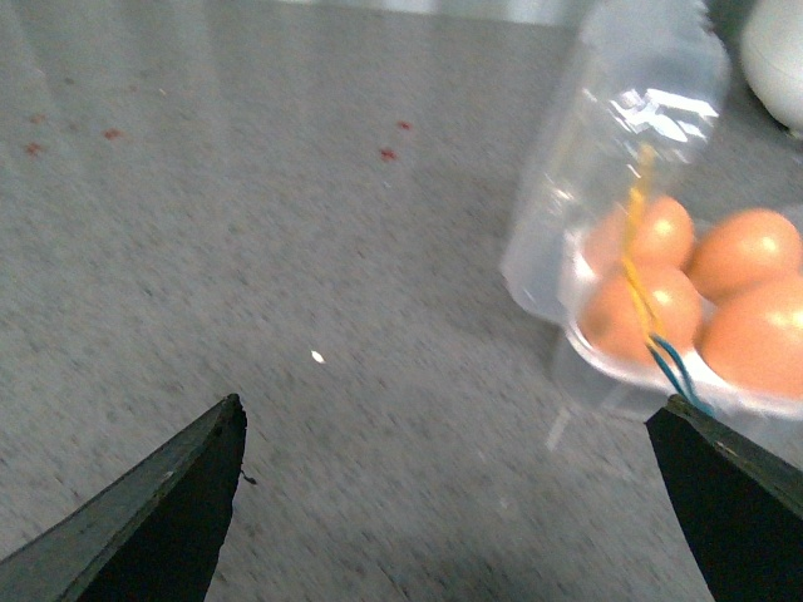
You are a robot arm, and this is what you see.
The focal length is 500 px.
Q: Would a 20 centimetres advance of the TCP along its approach vector fall short of the egg at (750, 345)?
(1) Yes
(2) No
A: (2) No
Q: Left or right of the claw is the egg at (750, 345)?
(1) left
(2) right
A: (2) right
